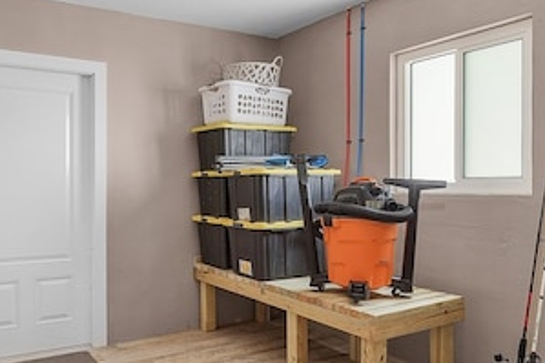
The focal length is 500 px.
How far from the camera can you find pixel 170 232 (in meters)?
3.75

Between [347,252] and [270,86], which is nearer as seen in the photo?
[347,252]

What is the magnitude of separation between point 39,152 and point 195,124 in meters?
1.20

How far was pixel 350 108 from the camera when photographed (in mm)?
3624

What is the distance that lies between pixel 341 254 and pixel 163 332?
168 cm

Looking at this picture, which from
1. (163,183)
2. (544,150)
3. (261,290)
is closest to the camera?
(544,150)

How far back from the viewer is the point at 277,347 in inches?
137

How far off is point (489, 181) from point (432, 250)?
523 mm

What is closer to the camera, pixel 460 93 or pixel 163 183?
pixel 460 93

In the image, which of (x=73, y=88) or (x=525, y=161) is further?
(x=73, y=88)

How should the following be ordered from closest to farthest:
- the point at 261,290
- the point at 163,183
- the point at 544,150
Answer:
1. the point at 544,150
2. the point at 261,290
3. the point at 163,183

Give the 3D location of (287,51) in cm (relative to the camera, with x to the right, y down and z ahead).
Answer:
(9, -106, 420)

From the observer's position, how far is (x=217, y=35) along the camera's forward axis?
4.02 meters

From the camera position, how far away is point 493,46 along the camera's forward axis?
293 cm

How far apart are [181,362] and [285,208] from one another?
120cm

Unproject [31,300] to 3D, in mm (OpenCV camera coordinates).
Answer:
(-1652, 812, 3184)

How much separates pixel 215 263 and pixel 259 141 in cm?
96

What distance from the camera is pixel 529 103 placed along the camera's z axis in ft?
9.01

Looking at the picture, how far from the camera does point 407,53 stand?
10.8 feet

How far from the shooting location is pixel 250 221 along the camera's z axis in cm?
328

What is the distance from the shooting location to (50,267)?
10.7ft

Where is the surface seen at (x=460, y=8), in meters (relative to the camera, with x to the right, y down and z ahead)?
(1.03, -0.97, 2.99)

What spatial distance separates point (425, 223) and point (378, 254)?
595 mm
